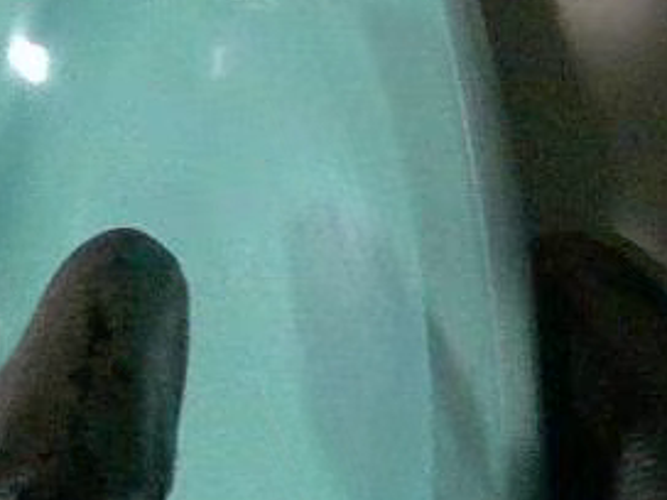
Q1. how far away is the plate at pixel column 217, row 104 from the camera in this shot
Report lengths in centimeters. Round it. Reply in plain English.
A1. The distance between the lens and the plate at pixel column 217, row 104 is 15 centimetres.

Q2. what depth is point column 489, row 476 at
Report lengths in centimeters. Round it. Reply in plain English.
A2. Point column 489, row 476 has a depth from the camera of 7 centimetres.

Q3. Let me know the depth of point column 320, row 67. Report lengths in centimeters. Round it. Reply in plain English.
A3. The estimated depth of point column 320, row 67 from the camera is 13 centimetres.

